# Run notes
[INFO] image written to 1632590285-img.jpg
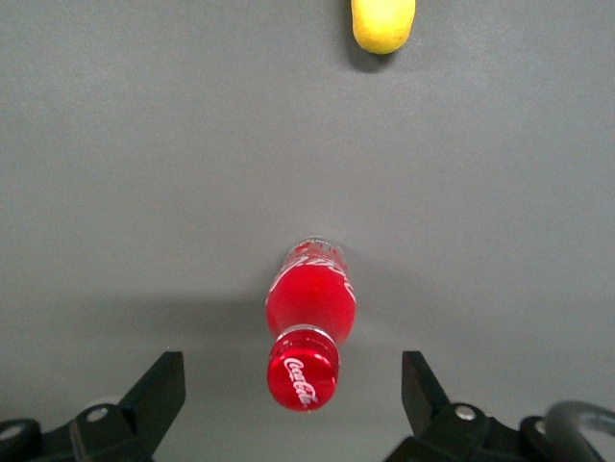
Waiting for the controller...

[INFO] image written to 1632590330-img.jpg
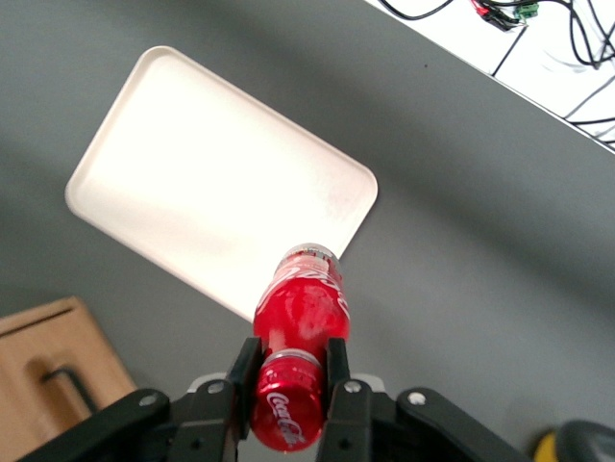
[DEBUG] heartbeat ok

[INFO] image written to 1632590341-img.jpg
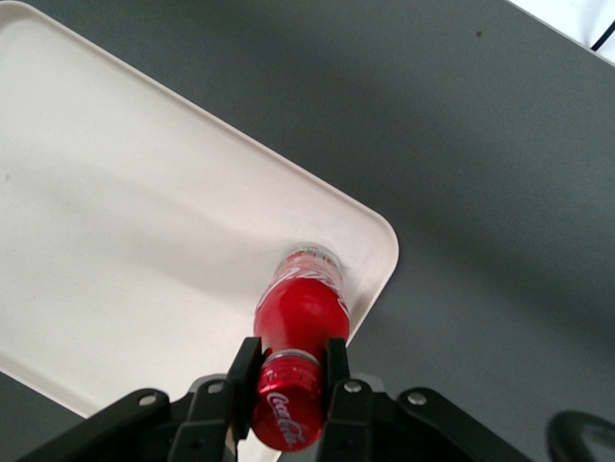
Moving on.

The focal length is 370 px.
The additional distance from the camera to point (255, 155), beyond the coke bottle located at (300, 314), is 0.14 m.
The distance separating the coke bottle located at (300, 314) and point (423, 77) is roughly 0.23 m.
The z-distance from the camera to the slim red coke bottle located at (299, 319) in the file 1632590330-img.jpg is 0.16 m.
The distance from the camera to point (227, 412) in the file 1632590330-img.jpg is 0.10 m.
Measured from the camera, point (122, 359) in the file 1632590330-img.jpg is 0.54 m away.
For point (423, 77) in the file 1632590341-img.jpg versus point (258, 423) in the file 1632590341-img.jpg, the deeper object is point (423, 77) in the file 1632590341-img.jpg.
